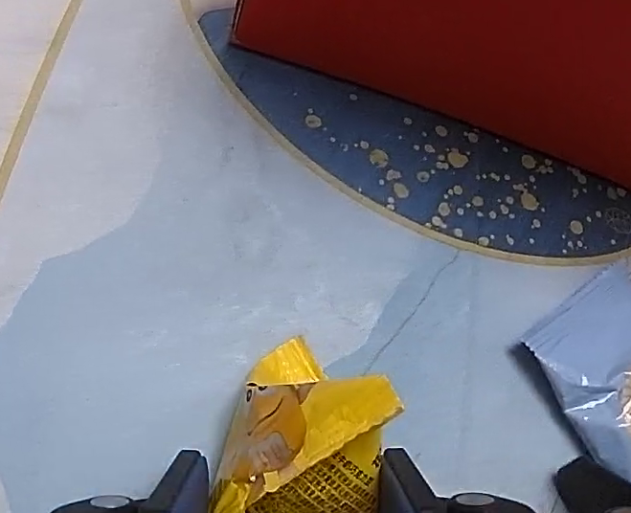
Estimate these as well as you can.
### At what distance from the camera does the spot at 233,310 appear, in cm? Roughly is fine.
Depth: 19 cm.

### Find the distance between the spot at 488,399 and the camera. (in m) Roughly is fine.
Maybe 0.20 m.

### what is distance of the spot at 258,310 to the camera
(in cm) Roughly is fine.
It's 19 cm away.

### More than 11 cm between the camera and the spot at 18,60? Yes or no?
Yes

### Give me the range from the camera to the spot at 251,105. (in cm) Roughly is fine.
About 22 cm from the camera.

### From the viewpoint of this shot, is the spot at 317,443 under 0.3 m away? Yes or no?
Yes

